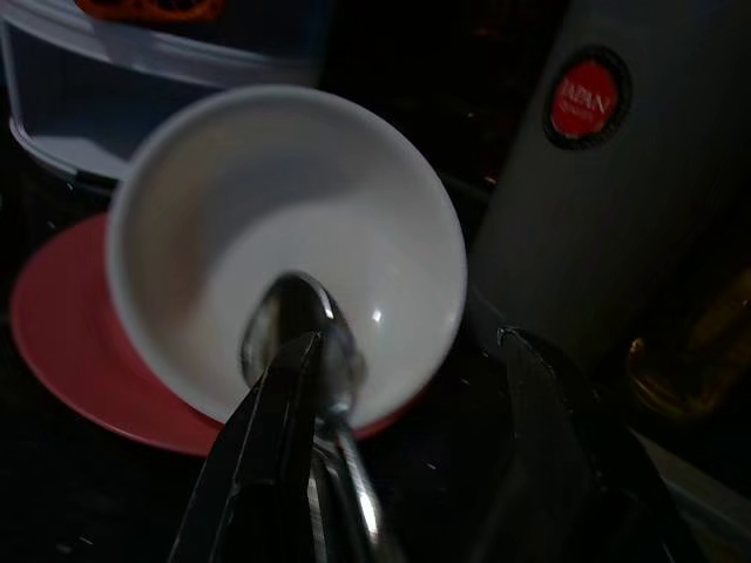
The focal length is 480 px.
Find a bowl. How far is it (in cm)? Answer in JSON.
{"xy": [293, 223], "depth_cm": 23.2}
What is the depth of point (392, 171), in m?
0.225
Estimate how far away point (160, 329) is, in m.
0.187
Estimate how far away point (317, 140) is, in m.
0.218
